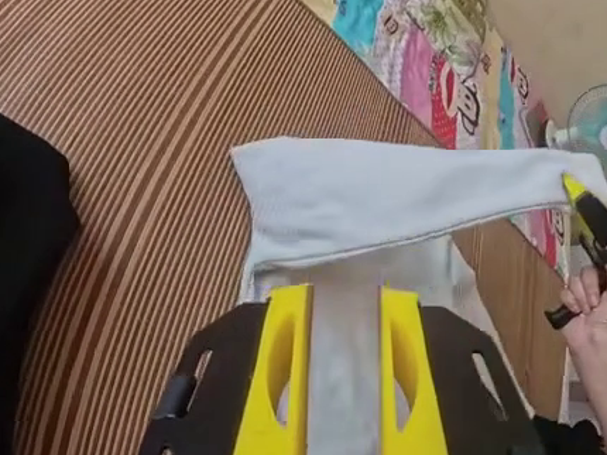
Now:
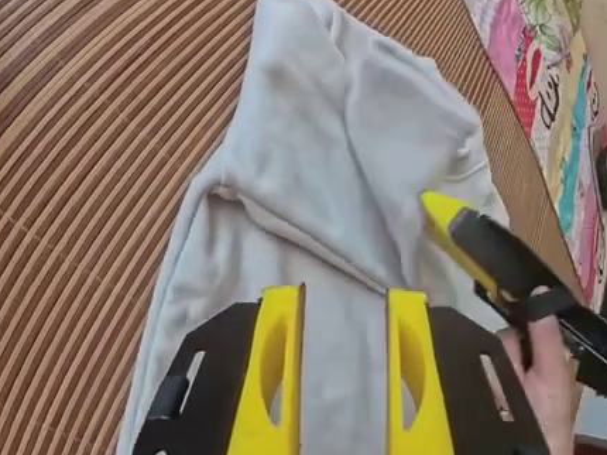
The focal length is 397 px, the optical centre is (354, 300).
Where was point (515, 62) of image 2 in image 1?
[429, 92]
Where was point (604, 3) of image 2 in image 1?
out of view
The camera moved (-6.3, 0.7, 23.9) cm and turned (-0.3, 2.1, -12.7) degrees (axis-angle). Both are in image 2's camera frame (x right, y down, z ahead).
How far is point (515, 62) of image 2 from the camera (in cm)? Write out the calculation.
Match in image 1: (429, 92)
Lens distortion: too large to triangulate
Estimated depth ≈ 67.6 cm
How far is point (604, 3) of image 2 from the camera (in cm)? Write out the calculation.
Match in image 1: out of view, so can't triangulate
Estimated depth ≈ 96.6 cm
